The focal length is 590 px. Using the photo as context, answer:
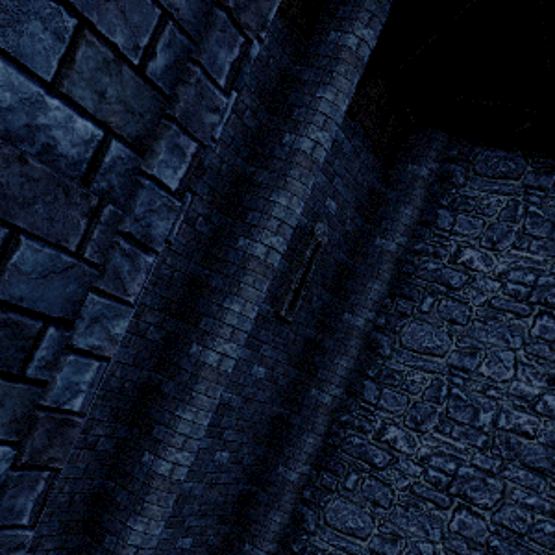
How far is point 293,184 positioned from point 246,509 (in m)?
5.95

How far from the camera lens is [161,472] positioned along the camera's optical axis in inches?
293

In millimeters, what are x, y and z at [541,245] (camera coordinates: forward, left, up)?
(9697, -4499, 542)

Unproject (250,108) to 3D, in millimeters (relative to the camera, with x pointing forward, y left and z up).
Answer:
(8093, 271, 2091)

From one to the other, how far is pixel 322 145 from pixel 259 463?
570cm

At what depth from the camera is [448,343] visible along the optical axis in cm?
992

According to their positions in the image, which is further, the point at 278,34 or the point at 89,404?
the point at 278,34

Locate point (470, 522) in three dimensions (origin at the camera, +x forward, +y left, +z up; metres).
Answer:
(8.70, -3.09, -3.93)

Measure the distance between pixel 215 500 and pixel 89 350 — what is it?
8.58 metres

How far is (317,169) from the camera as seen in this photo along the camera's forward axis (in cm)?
811

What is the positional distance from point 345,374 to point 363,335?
78 centimetres

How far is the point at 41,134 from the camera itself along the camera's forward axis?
1655 millimetres

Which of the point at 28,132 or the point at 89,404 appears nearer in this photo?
the point at 28,132

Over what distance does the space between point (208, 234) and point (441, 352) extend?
4.54m

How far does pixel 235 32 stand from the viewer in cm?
205

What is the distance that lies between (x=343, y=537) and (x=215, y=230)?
5.62 m

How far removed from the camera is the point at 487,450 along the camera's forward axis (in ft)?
29.4

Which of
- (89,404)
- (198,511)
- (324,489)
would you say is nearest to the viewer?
(89,404)

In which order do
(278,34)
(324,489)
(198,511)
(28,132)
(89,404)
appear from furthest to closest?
(324,489) > (198,511) > (278,34) > (89,404) > (28,132)

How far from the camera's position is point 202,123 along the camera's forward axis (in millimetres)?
2032

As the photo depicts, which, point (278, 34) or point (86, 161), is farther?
point (278, 34)

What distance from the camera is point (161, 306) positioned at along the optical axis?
7.74m

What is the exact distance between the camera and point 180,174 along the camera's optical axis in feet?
6.60
